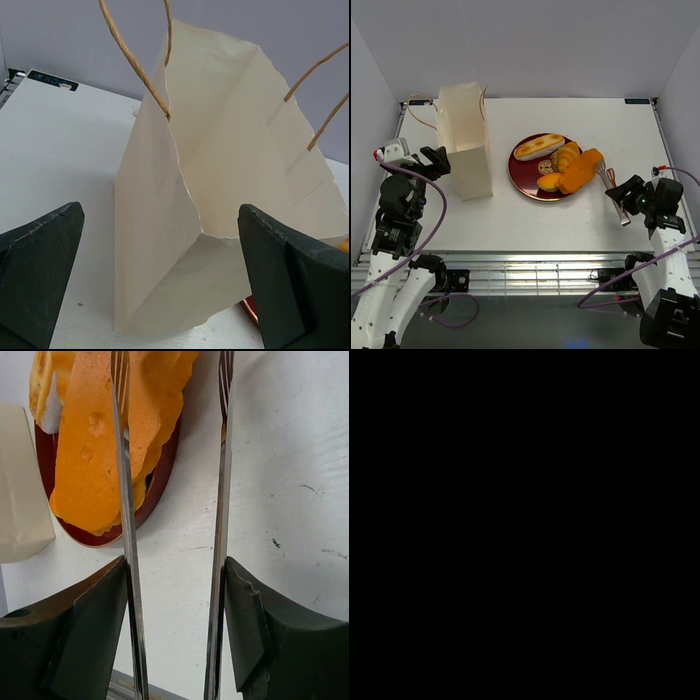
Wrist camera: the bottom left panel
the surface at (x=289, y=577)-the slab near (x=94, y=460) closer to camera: The surface at (x=289, y=577)
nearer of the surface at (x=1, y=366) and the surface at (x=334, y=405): The surface at (x=334, y=405)
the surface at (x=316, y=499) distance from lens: 7 inches
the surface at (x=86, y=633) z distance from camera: 3 inches
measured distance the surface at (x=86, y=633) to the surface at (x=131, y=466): 6 inches
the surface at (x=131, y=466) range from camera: 9 inches
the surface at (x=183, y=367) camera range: 8 inches
